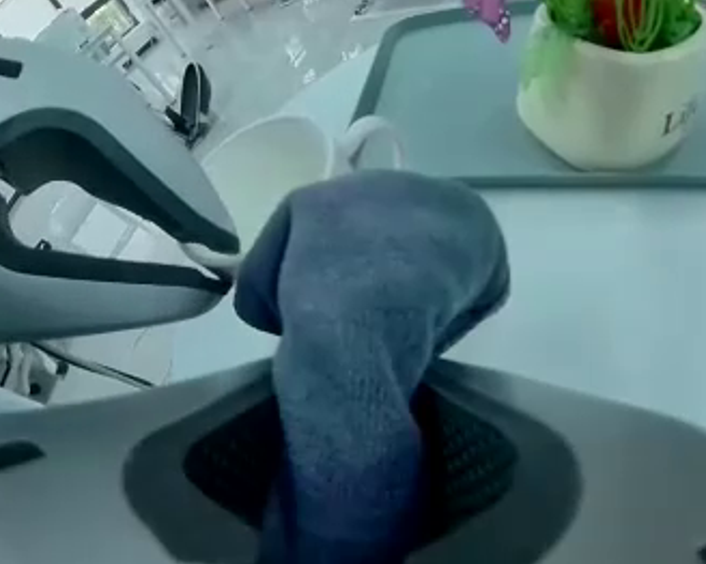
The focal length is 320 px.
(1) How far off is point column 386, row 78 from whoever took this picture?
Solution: roughly 260 mm
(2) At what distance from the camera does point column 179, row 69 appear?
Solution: roughly 2172 mm
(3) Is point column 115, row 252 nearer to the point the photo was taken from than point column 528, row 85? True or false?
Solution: false
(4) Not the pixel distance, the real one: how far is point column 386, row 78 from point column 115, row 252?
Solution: roughly 1749 mm
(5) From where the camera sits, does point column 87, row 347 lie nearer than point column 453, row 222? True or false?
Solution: false
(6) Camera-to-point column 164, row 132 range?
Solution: roughly 93 mm
